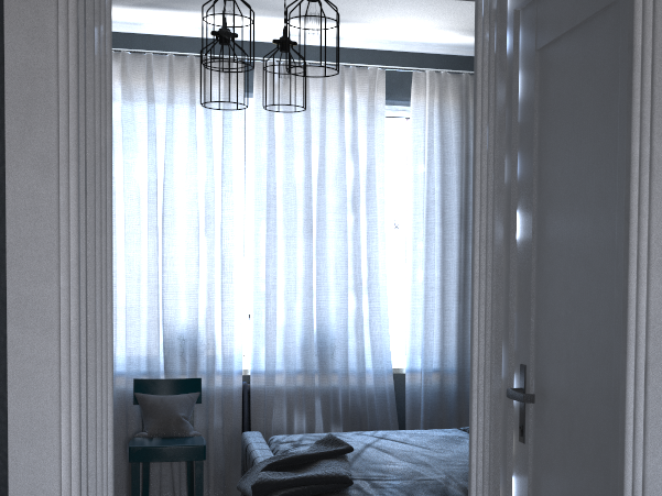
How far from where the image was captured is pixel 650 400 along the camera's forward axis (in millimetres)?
1735

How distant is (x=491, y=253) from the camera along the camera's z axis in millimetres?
2684

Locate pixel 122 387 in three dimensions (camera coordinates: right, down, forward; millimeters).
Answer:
(-1277, 864, 6078)

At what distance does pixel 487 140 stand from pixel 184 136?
12.3 feet

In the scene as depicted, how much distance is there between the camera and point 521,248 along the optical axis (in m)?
2.59

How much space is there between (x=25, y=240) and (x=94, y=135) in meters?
0.99

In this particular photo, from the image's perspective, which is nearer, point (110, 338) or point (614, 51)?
point (614, 51)

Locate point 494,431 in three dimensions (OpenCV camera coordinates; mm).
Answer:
(451, 509, 2654)

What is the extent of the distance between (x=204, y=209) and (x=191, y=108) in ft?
2.03

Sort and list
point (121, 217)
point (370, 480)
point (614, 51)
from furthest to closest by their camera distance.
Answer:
point (121, 217)
point (370, 480)
point (614, 51)

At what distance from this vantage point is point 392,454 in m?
4.26

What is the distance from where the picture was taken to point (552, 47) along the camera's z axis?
2437 millimetres

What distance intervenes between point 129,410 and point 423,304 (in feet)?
6.45

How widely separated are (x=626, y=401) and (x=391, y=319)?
198 inches

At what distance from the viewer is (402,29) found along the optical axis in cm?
630

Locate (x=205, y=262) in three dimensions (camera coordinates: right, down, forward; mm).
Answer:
(-775, 93, 6158)

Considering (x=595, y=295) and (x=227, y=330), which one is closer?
(x=595, y=295)

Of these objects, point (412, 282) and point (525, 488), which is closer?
point (525, 488)

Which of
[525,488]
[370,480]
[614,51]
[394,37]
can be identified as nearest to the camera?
[614,51]

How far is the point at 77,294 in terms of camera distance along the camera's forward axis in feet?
5.30

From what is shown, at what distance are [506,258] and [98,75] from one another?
1.16 meters

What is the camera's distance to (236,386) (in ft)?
20.3

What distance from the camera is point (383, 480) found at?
385 cm
